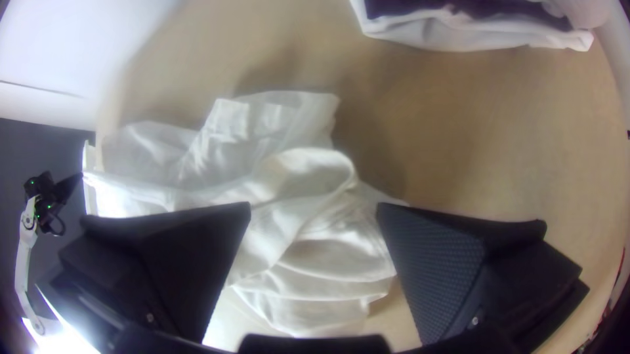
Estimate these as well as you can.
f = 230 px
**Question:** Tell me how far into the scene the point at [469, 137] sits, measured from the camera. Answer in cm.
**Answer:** 15 cm.

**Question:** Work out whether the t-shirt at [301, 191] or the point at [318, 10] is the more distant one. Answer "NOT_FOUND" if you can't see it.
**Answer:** The point at [318, 10].

